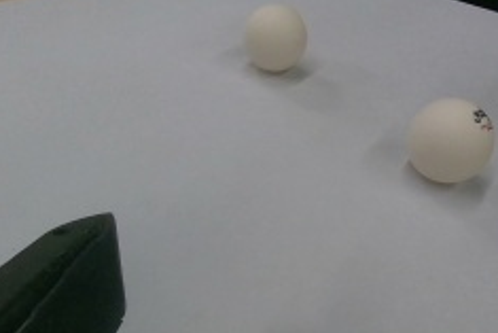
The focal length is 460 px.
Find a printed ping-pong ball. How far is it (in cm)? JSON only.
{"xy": [452, 128], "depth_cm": 20.0}
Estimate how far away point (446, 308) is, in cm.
17.0
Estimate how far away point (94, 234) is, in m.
0.072
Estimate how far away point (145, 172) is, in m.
0.209
